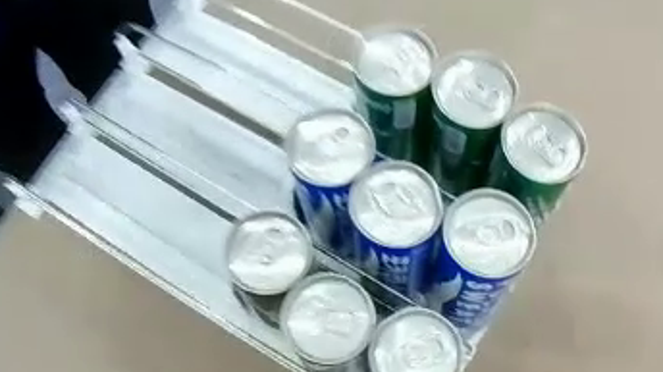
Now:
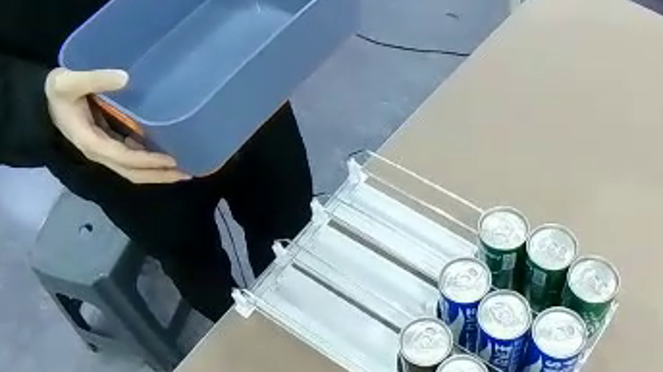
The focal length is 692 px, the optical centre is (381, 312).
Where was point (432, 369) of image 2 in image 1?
[279, 298]
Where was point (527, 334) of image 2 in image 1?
[435, 235]
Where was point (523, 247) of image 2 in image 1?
[427, 91]
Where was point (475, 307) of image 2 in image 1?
[346, 192]
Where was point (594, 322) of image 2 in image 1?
[543, 213]
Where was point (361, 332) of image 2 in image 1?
[189, 230]
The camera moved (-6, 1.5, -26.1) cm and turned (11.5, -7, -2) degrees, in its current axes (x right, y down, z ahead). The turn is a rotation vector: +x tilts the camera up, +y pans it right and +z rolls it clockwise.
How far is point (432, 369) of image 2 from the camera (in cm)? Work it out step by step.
Same point in image 1: (279, 298)
Lens distortion: small
Corrected for the turn = (279, 298) rotated by (-11.5, 7, 2) degrees = (362, 436)
Shift in x = 362 − 432 = -70 px
Pixels from centre = 362 − 381 = -19 px
Depth = (focal length × move right − pixels from centre × move ahead) / shift = (692 × (-6) − (-19) × (-26.1)) / (-70) = (-4152 − 495.9) / (-70) = -4647.9 / (-70) = 66.4 cm
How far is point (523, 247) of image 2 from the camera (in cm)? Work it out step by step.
Same point in image 1: (427, 91)
Lens distortion: too large to triangulate
Depth ≈ 68.6 cm
